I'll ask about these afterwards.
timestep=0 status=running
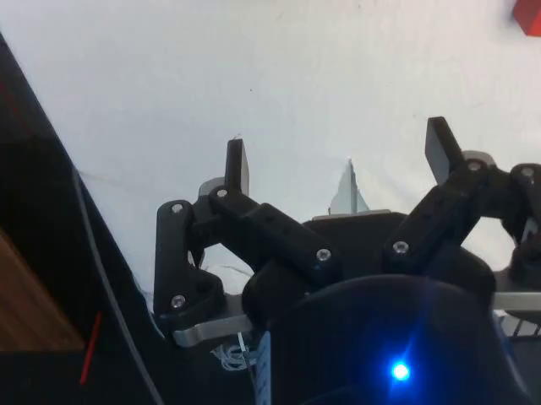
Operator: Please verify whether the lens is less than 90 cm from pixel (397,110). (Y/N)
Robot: Y
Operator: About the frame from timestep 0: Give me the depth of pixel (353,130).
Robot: roughly 65 cm
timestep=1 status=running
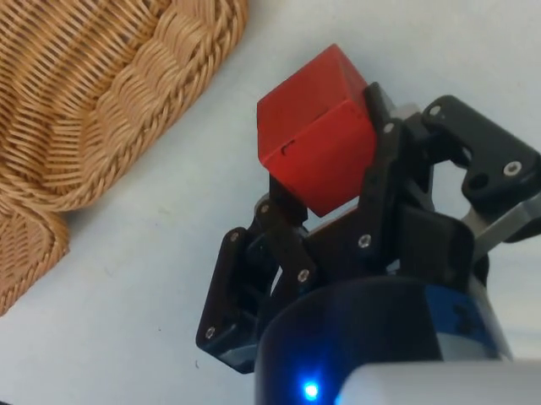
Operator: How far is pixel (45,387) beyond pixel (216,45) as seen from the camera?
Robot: roughly 35 cm
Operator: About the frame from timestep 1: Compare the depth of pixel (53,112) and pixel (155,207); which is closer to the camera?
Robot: pixel (53,112)
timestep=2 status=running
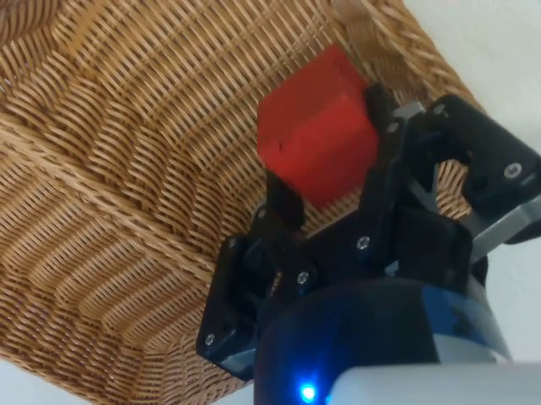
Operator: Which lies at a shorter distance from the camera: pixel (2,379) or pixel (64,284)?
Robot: pixel (64,284)
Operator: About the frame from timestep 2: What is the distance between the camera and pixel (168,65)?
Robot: roughly 29 cm
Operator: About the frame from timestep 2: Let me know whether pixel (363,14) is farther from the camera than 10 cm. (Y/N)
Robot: Y
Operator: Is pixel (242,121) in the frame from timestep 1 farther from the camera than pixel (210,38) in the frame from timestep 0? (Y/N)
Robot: N
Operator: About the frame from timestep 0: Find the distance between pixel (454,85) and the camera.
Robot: roughly 60 cm
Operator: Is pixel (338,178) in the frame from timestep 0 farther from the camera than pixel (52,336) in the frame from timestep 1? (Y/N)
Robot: Y
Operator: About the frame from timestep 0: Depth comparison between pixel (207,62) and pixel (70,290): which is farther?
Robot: pixel (70,290)
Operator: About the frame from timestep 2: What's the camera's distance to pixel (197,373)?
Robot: roughly 45 cm
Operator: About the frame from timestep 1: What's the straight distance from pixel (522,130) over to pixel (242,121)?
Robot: roughly 20 cm
